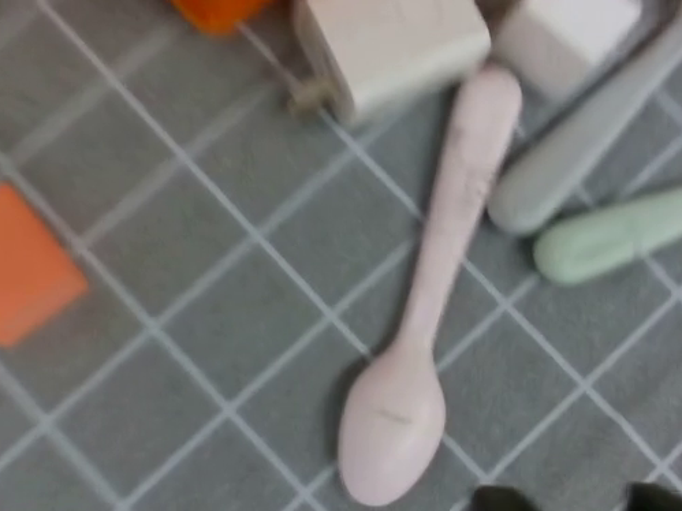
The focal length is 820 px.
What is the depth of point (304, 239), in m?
0.30
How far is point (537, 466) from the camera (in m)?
0.29
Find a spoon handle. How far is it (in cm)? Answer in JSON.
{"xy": [488, 105], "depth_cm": 29.6}
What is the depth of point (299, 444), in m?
0.29
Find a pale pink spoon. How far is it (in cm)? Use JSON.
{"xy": [397, 410], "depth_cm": 28.4}
